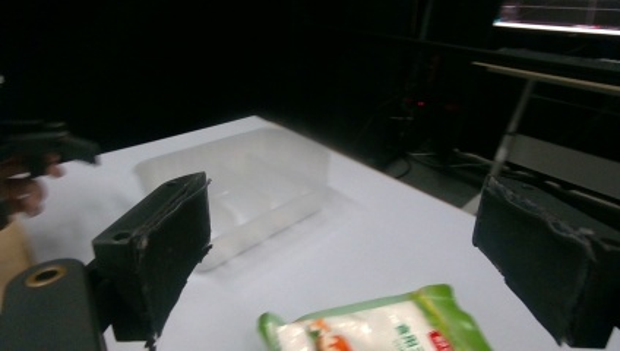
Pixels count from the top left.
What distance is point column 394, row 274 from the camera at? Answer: 0.384 meters
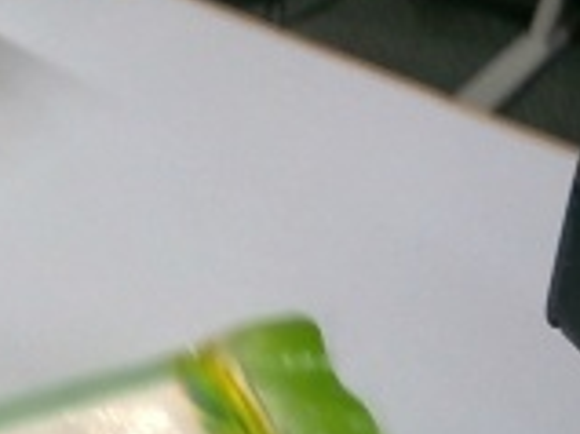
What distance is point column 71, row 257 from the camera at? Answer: 0.324 meters
